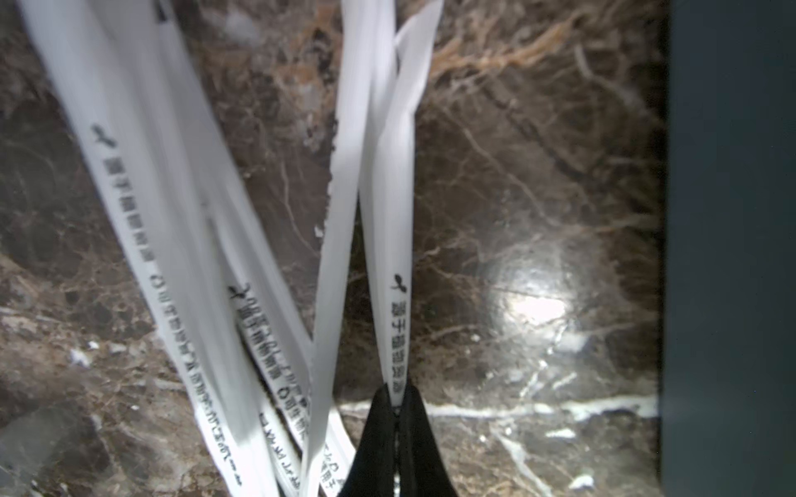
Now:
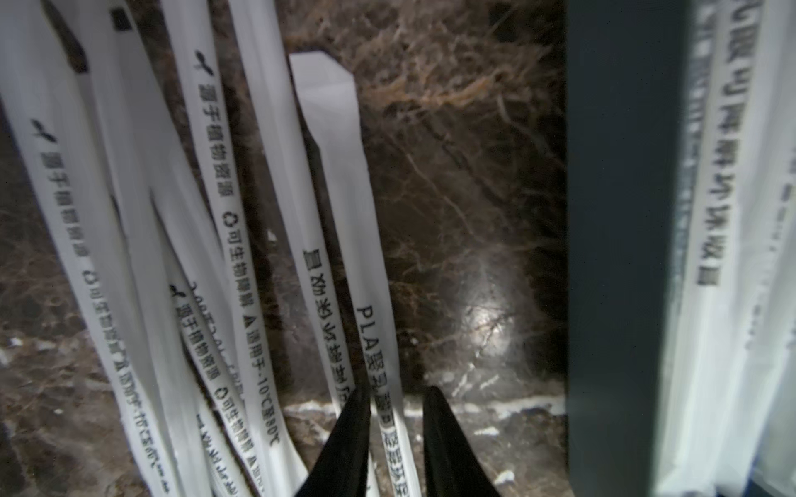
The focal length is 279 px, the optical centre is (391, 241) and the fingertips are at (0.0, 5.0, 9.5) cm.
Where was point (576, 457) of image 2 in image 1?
[674, 466]
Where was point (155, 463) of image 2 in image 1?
[227, 458]
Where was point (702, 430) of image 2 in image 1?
out of view
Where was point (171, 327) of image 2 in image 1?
[227, 330]
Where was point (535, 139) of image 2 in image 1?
[625, 95]
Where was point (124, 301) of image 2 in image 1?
[191, 304]
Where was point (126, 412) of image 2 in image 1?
[198, 410]
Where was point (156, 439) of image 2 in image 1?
[227, 436]
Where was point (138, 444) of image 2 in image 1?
[211, 439]
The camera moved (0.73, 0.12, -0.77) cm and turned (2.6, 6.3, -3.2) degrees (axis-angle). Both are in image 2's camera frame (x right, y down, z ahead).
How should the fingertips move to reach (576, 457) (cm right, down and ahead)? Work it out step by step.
Same point in image 1: (674, 466)
Lens distortion: small
Corrected for the turn = (674, 466) rotated by (-2.6, -6.3, 3.2) degrees = (615, 478)
Parallax in x = 615 - 576 = 39 px
Pixels from centre = 615 - 391 = 224 px
Depth = (focal length × move right - pixels from centre × move ahead) / parallax = (279 × 0.73 - 224 × (-0.77)) / 39 = (203.67 - (-172.48)) / 39 = 376.15 / 39 = 9.6 cm
Right of the camera ≈ 6.4 cm
Down from the camera ≈ 7.0 cm
Offset = (right, down, depth) - fingertips = (6.4, 7.0, 9.6) - (0.0, 5.0, 9.5) = (6.4, 2.0, 0.1) cm
Would closing now pinch that exact spot? no
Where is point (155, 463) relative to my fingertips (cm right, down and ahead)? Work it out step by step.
Same point in image 1: (227, 458)
Lens distortion: small
Corrected for the turn = (227, 458) rotated by (-2.6, -6.3, 3.2) degrees = (161, 486)
Parallax in y = 486 - 463 = 23 px
Pixels from centre = 486 - 241 = 245 px
Depth = (focal length × move down - pixels from centre × move ahead) / parallax = (279 × 0.12 - 245 × (-0.77)) / 23 = (33.48 - (-188.65)) / 23 = 222.13 / 23 = 9.7 cm
Right of the camera ≈ -8.2 cm
Down from the camera ≈ 7.2 cm
Offset = (right, down, depth) - fingertips = (-8.2, 7.2, 9.7) - (0.0, 5.0, 9.5) = (-8.2, 2.2, 0.2) cm
Would closing now pinch that exact spot? no
